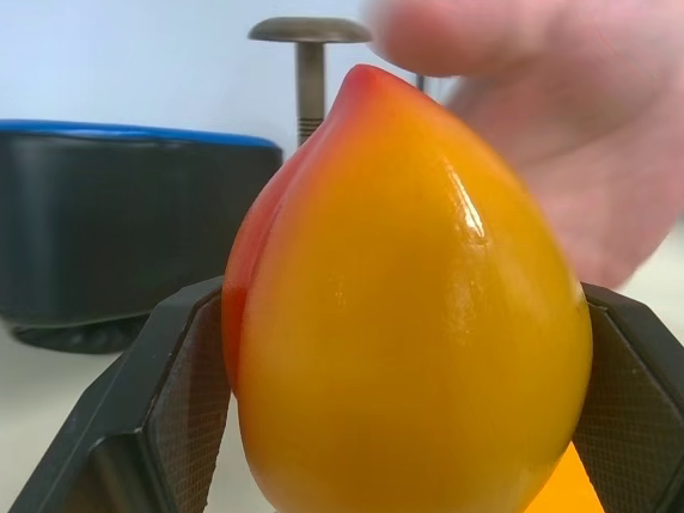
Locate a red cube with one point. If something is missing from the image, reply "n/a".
n/a
Do you have the fruit in sight? Return a boolean.
True
Let me know the depth of the spot at (466,288).
6.2 cm.
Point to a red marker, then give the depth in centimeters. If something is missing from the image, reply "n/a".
n/a
